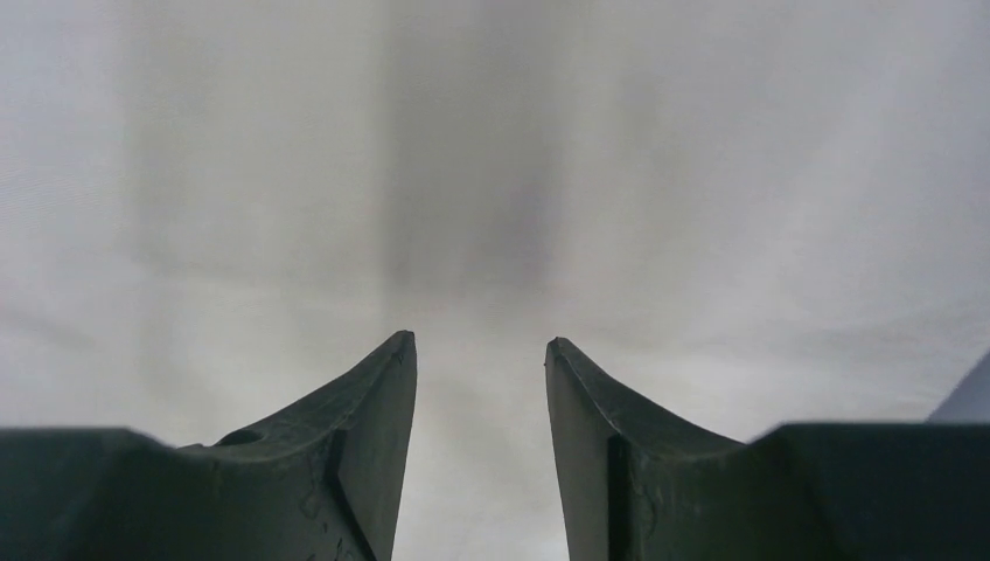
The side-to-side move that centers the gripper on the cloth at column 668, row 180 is 6.1 cm to the right.
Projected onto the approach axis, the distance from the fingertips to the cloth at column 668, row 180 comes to 4.8 cm.
